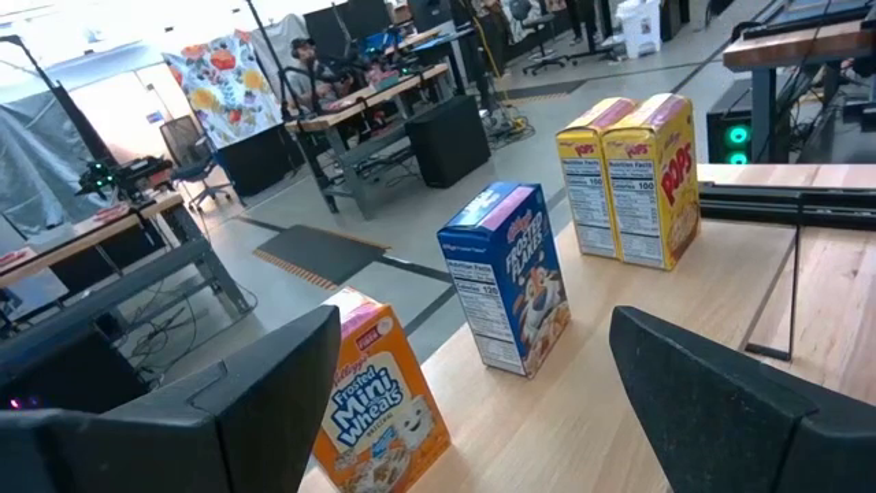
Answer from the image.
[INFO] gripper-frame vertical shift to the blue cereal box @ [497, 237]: 1.1in down
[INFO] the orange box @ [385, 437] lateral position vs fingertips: 1.6in to the left
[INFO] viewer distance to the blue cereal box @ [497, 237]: 10.5in
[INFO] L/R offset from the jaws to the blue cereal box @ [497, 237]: 0.9in to the right
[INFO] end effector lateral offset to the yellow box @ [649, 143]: 5.5in to the right
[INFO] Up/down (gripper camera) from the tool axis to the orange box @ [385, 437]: down
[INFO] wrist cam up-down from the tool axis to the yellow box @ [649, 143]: 0.8in up
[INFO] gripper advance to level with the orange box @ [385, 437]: 4.0in
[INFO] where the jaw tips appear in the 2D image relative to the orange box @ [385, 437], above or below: above
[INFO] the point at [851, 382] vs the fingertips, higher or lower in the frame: lower
